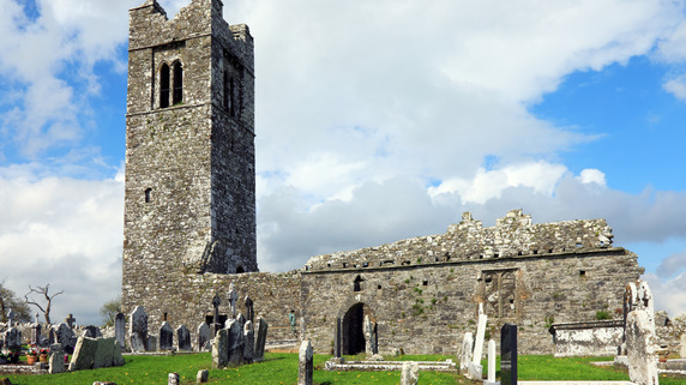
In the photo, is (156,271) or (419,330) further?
(156,271)

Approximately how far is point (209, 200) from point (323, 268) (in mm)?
9189

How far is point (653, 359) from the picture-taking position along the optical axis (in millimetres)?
11447

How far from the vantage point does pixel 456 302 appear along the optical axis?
22.9 metres

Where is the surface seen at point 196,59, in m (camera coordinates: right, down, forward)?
(-8.45, -7.63, 33.91)

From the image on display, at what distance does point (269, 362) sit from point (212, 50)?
21.4 metres

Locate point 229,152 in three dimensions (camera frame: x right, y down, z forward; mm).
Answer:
(-6699, -2318, 34582)

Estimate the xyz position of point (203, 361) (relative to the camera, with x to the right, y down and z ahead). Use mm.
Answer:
(-4420, 5351, 18244)

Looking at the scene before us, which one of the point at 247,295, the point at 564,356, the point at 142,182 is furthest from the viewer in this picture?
the point at 142,182

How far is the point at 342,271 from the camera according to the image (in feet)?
83.7

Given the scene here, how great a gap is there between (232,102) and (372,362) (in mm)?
24152

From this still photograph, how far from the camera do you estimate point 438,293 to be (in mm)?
23324

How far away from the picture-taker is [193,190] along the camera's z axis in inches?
1268

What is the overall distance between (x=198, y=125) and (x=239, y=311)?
11.0m

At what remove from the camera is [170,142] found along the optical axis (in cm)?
3333

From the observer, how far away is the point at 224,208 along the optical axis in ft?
109

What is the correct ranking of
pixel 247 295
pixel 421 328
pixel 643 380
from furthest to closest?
1. pixel 247 295
2. pixel 421 328
3. pixel 643 380

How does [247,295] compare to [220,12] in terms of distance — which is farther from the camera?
[220,12]

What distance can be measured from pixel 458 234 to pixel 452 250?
0.68 metres

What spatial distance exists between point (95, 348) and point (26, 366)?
1789mm

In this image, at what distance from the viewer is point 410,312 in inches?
933

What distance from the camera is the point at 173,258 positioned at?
31839 mm

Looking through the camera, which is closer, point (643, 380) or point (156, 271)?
point (643, 380)
